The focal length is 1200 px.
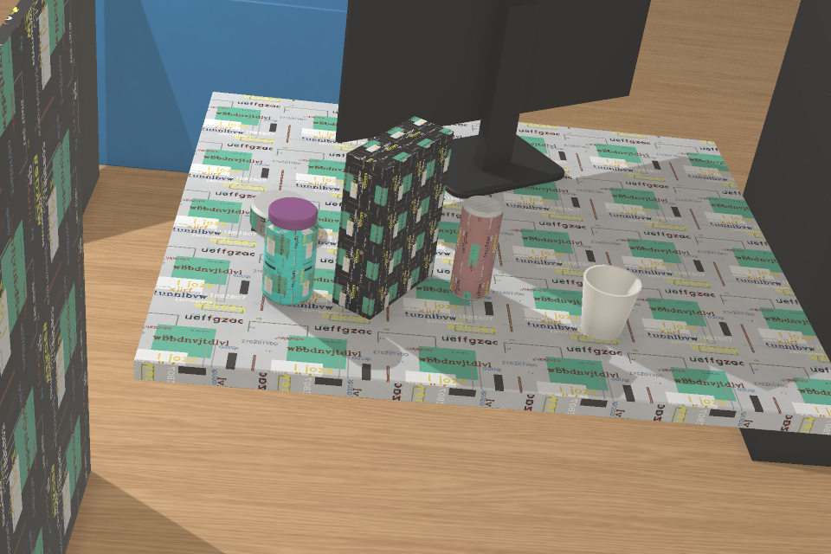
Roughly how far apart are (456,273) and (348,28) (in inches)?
14.74

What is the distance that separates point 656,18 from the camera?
537.6 cm

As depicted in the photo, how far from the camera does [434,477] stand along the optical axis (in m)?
2.622

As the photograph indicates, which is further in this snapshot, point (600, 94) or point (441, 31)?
point (600, 94)

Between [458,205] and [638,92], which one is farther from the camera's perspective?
[638,92]

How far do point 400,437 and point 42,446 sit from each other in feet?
3.014

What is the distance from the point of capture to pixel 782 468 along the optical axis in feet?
9.153

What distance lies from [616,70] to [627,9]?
10.6 centimetres

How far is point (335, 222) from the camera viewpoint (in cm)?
172.7

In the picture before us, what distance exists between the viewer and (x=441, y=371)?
4.766 ft

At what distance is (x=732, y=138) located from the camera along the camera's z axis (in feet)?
14.282

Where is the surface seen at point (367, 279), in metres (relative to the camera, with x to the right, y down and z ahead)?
(-0.060, 0.003, 1.500)

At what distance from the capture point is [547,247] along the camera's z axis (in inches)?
68.43

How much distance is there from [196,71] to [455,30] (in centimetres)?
186.6

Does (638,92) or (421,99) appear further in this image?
(638,92)

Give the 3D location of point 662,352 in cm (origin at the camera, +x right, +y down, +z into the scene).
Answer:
(31.7, 9.7, 154.4)

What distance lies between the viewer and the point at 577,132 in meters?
2.089
